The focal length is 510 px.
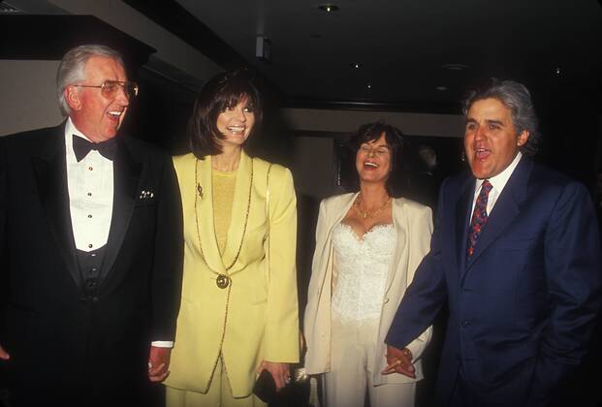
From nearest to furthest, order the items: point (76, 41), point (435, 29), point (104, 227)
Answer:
point (104, 227)
point (76, 41)
point (435, 29)

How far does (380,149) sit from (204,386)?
157 centimetres

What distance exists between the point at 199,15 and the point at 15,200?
4.28m

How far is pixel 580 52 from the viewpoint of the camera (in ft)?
21.6

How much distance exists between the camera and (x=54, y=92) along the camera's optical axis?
13.0 ft

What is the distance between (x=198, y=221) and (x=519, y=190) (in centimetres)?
129

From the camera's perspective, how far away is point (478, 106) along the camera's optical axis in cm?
208

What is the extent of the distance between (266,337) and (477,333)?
0.86 metres

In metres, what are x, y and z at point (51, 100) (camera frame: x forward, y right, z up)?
(3.97, -1.95, 0.81)

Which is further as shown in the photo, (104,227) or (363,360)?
(363,360)

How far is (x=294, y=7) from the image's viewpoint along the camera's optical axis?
16.8ft

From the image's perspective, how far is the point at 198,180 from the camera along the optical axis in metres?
2.15

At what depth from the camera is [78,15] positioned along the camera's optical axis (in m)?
3.68

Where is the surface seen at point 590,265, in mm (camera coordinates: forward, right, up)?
(1830, 1047, -222)

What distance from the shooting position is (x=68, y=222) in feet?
5.79

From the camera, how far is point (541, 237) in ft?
6.20

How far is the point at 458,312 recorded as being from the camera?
205cm

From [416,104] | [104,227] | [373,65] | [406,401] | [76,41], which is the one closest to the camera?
[104,227]

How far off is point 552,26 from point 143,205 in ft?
17.4

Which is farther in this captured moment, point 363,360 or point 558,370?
point 363,360

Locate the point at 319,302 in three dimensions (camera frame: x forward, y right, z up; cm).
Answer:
(275, 10, -54)

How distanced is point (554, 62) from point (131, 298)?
7076 mm

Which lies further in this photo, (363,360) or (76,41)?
(76,41)
